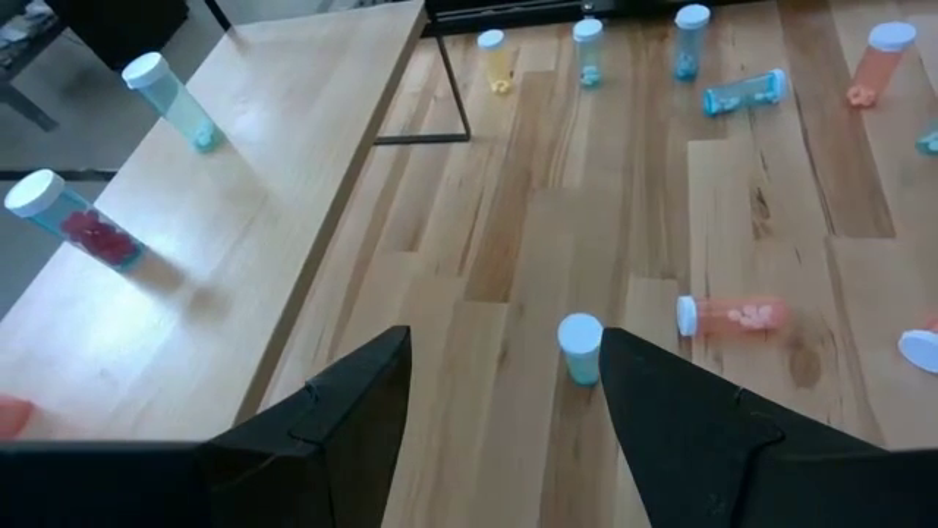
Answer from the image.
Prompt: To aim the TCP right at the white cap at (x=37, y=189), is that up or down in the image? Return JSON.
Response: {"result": "up"}

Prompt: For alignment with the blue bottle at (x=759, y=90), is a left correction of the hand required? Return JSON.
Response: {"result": false}

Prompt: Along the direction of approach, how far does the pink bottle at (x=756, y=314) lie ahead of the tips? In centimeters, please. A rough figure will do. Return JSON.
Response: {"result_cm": 19}

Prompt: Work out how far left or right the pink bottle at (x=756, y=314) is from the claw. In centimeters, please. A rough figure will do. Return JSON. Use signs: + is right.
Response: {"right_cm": 18}

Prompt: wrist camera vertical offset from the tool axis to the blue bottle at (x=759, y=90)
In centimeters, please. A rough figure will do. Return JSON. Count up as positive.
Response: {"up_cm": 6}

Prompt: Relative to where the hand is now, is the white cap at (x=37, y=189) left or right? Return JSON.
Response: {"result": "left"}

